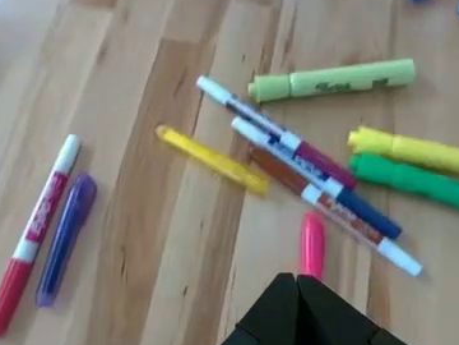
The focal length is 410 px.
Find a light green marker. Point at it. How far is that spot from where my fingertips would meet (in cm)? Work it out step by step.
Where the fingertips would meet: pixel (301, 297), depth ~ 11.0 cm
Light green marker: pixel (357, 78), depth ~ 29.8 cm
Ahead = object depth - fingertip depth = 29.8 - 11.0 = 18.8 cm
Right of the fingertips ~ 5.8 cm
Down from the fingertips ~ -12.5 cm
Straight-line distance = sqrt(ahead**2 + right**2 + down**2) = sqrt(18.8**2 + 5.8**2 + (-12.5)**2) = 23.3 cm
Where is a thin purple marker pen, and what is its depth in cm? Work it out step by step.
Pixel: (83, 191)
Edges: (38, 305), (89, 176)
Size in pixels = sqrt((89 - 38)**2 + (305 - 176)**2) = 139 px
True size ~ 8.6 cm
Depth = focal length * true size / size in pixels = 410 * 8.6 / 139 = 25.4 cm
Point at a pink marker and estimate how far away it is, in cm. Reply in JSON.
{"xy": [313, 240], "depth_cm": 26.4}
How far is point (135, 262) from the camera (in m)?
0.26
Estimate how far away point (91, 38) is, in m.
0.32
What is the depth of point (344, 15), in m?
0.34
